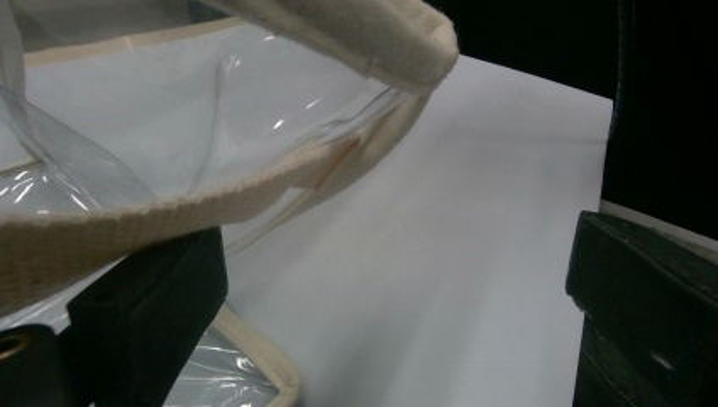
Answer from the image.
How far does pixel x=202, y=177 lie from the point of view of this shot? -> About 256 mm.
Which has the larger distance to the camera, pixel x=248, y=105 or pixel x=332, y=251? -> Looks like pixel x=248, y=105.
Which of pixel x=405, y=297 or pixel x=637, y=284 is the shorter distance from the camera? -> It looks like pixel x=637, y=284 is nearer.
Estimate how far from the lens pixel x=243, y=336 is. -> Approximately 170 mm.
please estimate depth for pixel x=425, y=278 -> I'd estimate 213 mm.
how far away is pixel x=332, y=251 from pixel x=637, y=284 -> The distance is about 169 mm.
